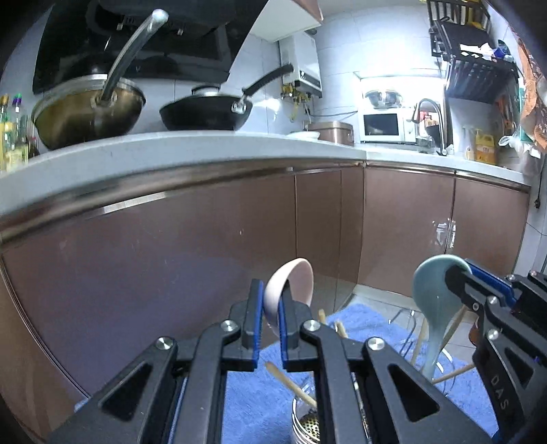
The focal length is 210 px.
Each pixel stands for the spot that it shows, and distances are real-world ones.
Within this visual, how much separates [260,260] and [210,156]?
22.6 cm

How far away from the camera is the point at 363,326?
0.334 meters

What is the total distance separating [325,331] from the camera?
7.5cm

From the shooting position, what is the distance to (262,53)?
0.993 m

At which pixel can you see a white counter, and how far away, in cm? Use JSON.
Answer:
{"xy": [170, 150], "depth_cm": 23.7}

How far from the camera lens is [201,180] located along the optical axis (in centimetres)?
28.9

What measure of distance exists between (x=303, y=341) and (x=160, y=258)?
0.805 ft

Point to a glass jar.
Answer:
(306, 421)

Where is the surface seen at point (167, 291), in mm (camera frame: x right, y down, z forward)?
(-152, 91, 270)

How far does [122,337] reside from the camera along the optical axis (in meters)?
0.214

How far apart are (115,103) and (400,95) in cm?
159.4

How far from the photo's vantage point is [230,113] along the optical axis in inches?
21.45

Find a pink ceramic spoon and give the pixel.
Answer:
[293,281]

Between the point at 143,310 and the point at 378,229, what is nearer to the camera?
the point at 143,310

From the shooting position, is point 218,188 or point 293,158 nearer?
point 218,188

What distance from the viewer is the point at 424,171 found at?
2.307 feet

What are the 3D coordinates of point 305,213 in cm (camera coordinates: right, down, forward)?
(8.8, -4.2, 52.6)

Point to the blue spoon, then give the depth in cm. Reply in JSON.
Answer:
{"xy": [435, 300], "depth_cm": 11.1}

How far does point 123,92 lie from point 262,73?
1045mm

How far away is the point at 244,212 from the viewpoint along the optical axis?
366mm

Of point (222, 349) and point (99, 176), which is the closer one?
point (222, 349)
